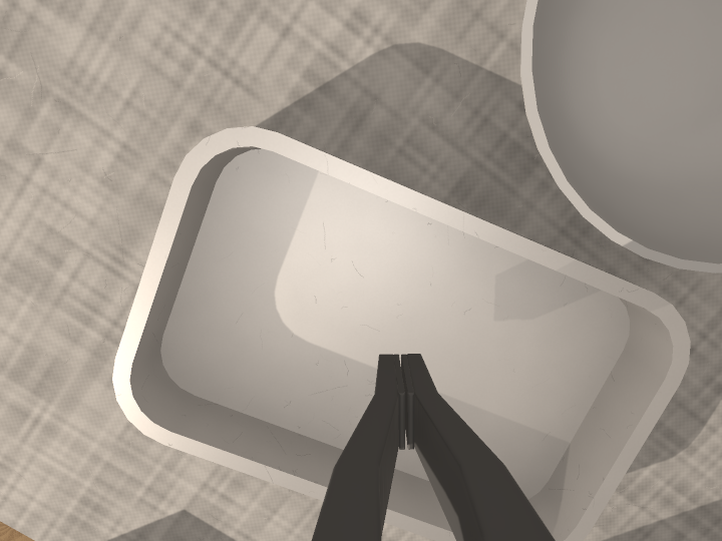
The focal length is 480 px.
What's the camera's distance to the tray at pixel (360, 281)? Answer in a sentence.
From the viewpoint of this photo, the tray at pixel (360, 281) is 19.2cm away.

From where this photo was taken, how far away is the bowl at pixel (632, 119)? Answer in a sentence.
The bowl at pixel (632, 119) is at a depth of 17.8cm.

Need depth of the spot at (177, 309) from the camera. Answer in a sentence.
Seen from the camera, the spot at (177, 309) lies at a depth of 19.4cm.

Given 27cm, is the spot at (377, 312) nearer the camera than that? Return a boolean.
true

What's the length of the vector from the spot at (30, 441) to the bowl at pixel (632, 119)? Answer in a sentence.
Measured in 3D, the distance from the spot at (30, 441) to the bowl at pixel (632, 119) is 28.0cm.

